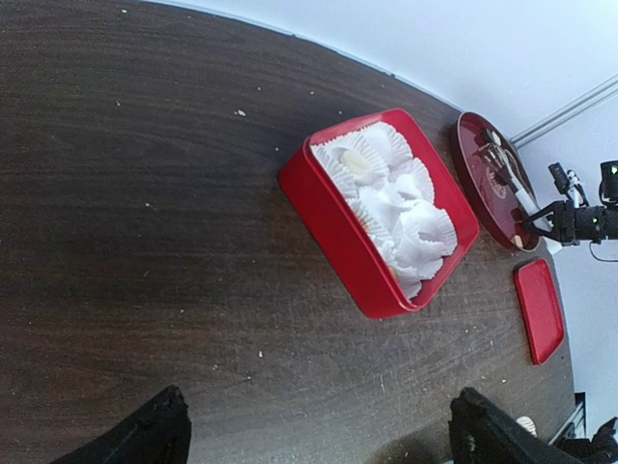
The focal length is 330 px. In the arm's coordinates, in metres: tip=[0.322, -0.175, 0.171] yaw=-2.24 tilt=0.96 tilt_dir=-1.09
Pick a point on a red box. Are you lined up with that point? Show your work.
Red box: at (323, 208)
Going straight down, the gripper lands at: (213, 386)
Error right in the picture ~ 0.072 m
Error up in the picture ~ 0.151 m
Picture right, in the arm's axes = (cos(yaw), sin(yaw)) = (cos(-2.24), sin(-2.24)) = (-0.620, -0.784)
Picture up, in the arm's axes = (-sin(yaw), cos(yaw)) = (0.784, -0.620)
Move = error right * picture right + error up * picture up = 0.072 * (-0.620, -0.784) + 0.151 * (0.784, -0.620) = (0.074, -0.150) m
Target = tip + move = (0.322, -0.175) + (0.074, -0.150) = (0.396, -0.325) m
Distance to move = sqrt(0.074**2 + (-0.150)**2) = 0.167 m
Lined up (within 0.02 m)? 0.167 >= 0.02, so no
